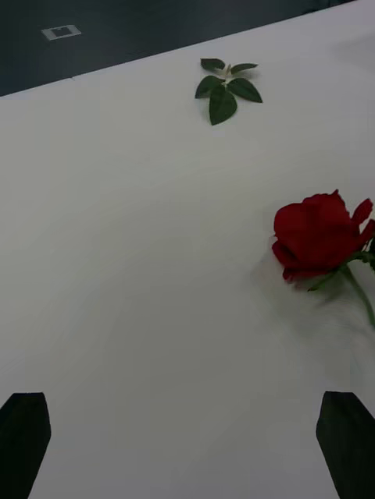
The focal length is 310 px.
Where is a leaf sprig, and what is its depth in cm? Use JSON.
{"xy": [223, 103], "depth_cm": 41.4}
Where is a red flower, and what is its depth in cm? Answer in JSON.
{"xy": [316, 235], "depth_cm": 24.3}
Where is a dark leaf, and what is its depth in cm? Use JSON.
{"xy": [207, 83], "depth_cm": 43.7}
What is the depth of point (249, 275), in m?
0.28
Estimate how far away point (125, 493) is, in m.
0.19
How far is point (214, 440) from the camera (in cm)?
21.0
